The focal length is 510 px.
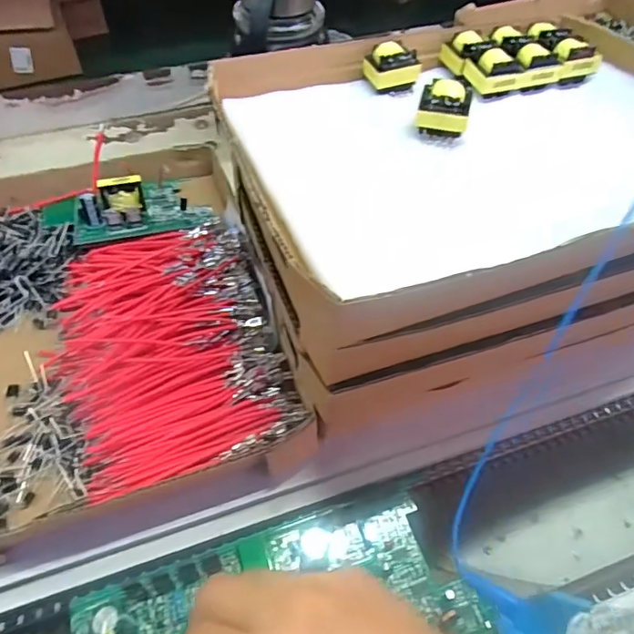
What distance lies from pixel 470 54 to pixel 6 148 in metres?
0.46

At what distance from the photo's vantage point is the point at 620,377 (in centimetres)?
36.6

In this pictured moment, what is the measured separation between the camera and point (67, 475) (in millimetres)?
308

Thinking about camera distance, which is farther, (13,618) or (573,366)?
(573,366)

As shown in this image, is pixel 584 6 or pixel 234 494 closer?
pixel 234 494

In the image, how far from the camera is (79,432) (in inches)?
12.69

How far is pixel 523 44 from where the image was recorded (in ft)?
1.23

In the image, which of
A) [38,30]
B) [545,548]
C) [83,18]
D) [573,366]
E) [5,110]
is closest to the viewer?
[573,366]

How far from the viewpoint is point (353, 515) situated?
0.31 meters

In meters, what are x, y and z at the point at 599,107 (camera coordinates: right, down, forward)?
(0.202, -0.149, 0.362)

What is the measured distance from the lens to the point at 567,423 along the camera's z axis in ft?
1.16

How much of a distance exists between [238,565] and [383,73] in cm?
33.9

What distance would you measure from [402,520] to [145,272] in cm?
24.1

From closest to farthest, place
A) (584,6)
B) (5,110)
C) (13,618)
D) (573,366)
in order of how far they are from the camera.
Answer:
1. (13,618)
2. (573,366)
3. (5,110)
4. (584,6)

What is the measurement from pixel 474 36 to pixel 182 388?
337 mm

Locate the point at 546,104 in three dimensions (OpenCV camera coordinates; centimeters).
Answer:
(16.7, -15.6, 37.0)

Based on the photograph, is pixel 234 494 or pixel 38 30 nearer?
pixel 234 494

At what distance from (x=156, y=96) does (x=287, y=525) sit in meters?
0.46

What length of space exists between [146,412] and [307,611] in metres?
0.17

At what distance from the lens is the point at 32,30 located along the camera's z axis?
6.687ft

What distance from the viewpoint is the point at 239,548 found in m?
0.30

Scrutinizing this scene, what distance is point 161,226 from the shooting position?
0.42 metres

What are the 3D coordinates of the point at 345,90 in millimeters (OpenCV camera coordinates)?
(22, -170, 380)
